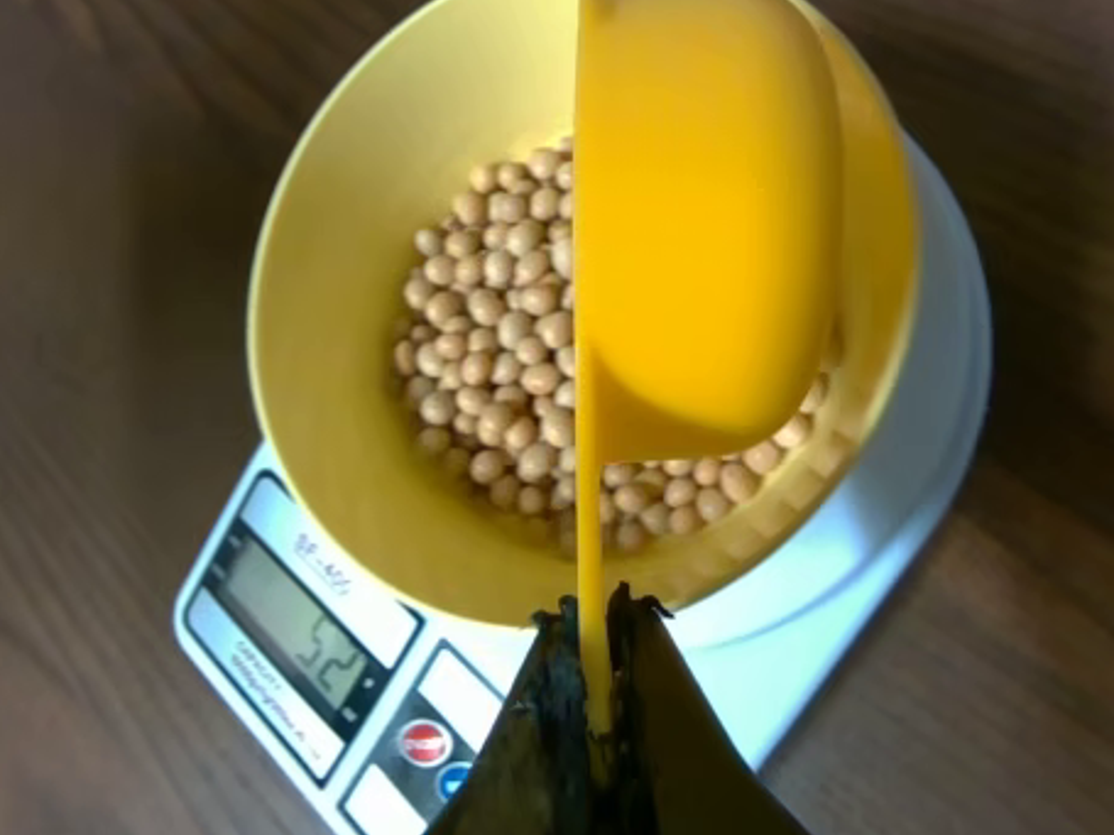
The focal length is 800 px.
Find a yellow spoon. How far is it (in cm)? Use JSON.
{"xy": [708, 113], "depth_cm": 9.1}
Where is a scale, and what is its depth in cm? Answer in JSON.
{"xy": [358, 679], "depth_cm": 20.3}
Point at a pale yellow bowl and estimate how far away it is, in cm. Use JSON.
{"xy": [451, 99], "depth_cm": 16.3}
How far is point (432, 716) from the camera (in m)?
0.19
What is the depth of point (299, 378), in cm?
15.4
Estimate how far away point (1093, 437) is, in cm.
17.3
